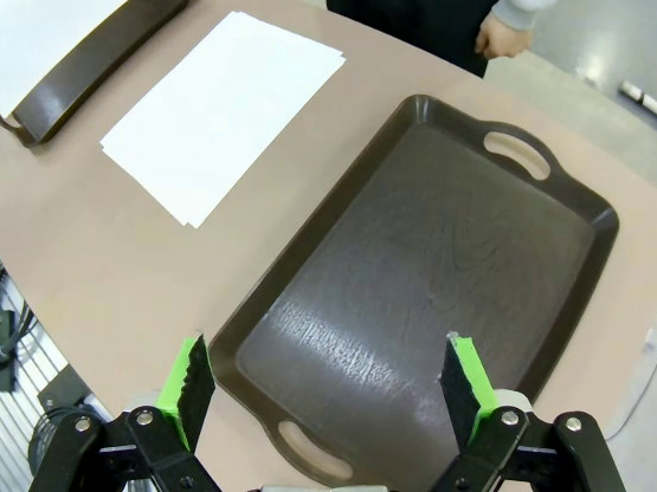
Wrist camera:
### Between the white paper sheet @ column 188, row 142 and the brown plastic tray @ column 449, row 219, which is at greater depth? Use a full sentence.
Depth comparison of the white paper sheet @ column 188, row 142 and the brown plastic tray @ column 449, row 219: the farther is the white paper sheet.

